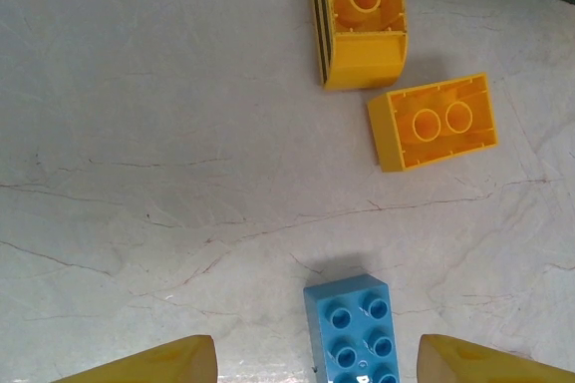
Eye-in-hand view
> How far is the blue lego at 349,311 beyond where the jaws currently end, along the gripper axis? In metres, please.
0.051 m in the pointing direction.
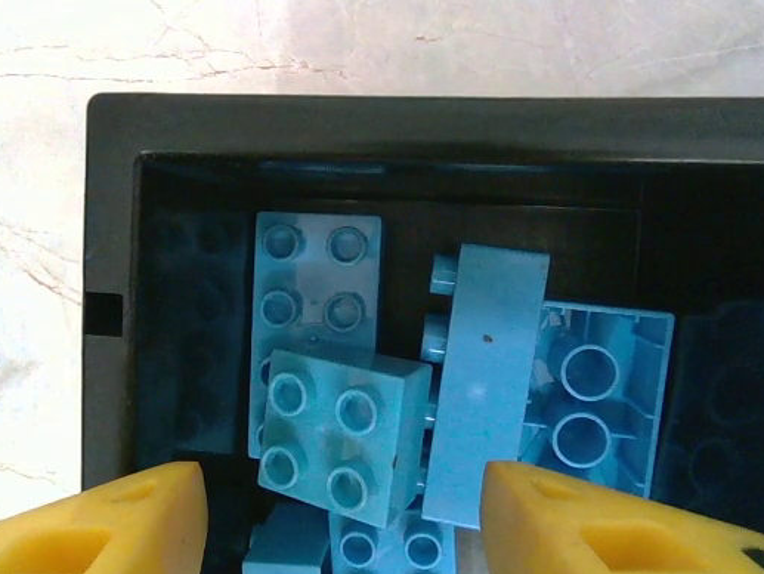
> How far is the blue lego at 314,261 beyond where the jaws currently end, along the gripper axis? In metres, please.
0.062 m in the pointing direction.
